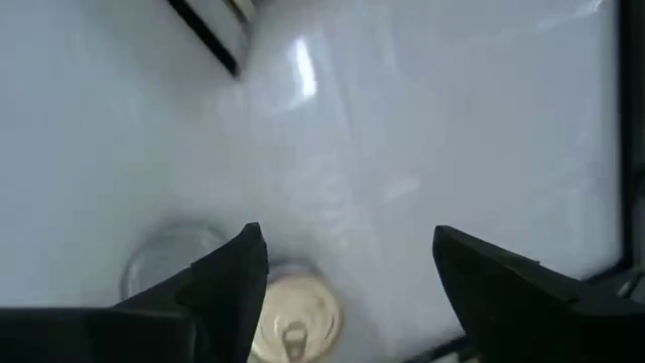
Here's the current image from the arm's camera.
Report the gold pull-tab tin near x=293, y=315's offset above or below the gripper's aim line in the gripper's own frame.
It's 13.2 cm down.

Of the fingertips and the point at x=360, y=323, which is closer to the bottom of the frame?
The point at x=360, y=323 is nearer the bottom of the frame than the fingertips.

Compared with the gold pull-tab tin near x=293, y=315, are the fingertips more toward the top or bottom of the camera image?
The fingertips are nearer the top of the camera image than the gold pull-tab tin near x=293, y=315.

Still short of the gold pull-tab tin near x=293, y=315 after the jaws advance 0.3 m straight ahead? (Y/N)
N

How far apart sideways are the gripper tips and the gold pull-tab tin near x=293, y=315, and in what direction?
Something like 3.8 cm to the left.

